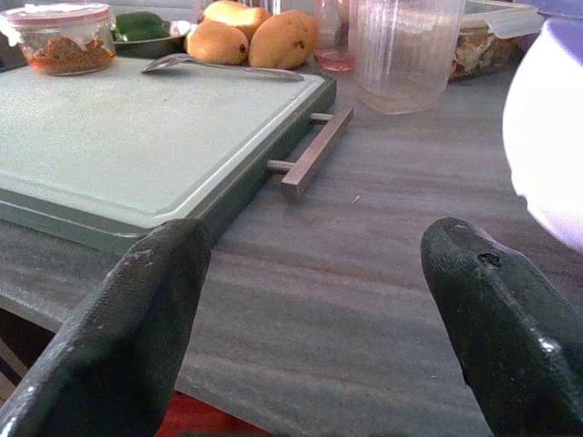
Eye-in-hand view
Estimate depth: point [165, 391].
Roughly 71 millimetres.
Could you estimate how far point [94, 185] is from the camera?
Roughly 208 millimetres.
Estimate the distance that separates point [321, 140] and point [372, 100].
Roughly 109 millimetres.
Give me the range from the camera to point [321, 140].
Roughly 266 millimetres.
